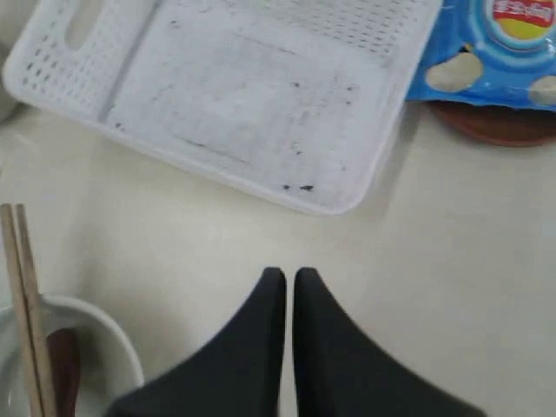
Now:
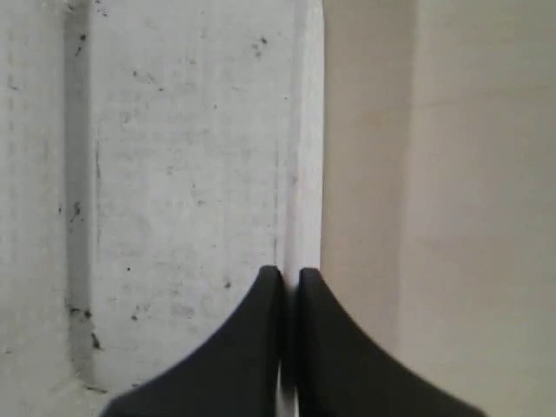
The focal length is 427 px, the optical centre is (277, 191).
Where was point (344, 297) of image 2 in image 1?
out of view
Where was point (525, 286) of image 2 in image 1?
out of view
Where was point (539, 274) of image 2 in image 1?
out of view
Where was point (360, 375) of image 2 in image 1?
on the gripper
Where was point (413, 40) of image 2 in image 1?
out of view
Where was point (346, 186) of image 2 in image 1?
out of view
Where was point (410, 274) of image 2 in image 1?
out of view
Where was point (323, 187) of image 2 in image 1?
out of view
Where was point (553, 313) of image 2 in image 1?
out of view
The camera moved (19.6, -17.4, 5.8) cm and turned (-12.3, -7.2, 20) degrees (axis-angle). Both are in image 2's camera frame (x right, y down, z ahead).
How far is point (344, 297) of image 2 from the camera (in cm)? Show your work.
In image 1: out of view, so can't triangulate
Depth by eye: about 19.7 cm
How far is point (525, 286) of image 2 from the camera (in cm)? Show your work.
In image 1: out of view, so can't triangulate
Depth by eye: about 18.1 cm
